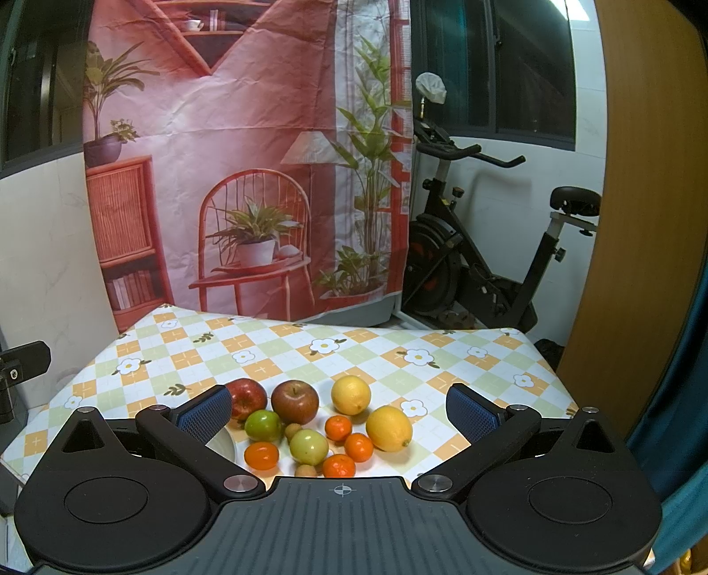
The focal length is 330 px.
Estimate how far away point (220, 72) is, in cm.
77.7
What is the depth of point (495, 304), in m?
1.22
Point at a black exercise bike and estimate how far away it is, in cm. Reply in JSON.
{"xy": [446, 268], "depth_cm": 144.1}
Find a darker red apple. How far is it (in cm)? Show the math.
Location: (293, 400)
Edges: (271, 398), (318, 404)
Apparent size = sqrt((318 - 271)**2 + (404 - 398)**2) = 47 px
Real size ~ 6.5 cm
Depth = focal length * real size / apparent size = 330 * 6.5 / 47 = 45.6 cm
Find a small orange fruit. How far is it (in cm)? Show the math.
Location: (337, 426)
Edges: (325, 428), (352, 428)
Apparent size = 352 - 325 = 27 px
Real size ~ 3.5 cm
Depth = focal length * real size / apparent size = 330 * 3.5 / 27 = 42.8 cm
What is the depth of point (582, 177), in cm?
101.3
